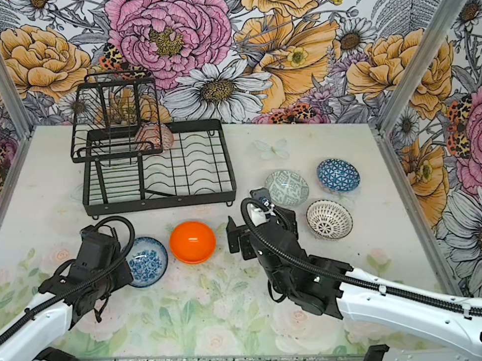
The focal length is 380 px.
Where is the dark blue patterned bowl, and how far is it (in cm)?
(338, 175), 109.0 cm
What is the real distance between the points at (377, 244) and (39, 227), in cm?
88.5
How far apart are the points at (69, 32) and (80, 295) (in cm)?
70.8
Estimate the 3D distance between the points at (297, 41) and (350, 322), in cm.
72.5
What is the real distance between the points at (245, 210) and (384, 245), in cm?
59.4
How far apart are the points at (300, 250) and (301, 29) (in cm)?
65.5
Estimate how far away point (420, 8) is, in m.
0.970
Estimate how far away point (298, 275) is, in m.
0.607
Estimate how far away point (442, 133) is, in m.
1.005
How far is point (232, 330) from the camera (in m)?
0.834
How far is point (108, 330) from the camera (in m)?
0.834
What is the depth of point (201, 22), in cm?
99.9
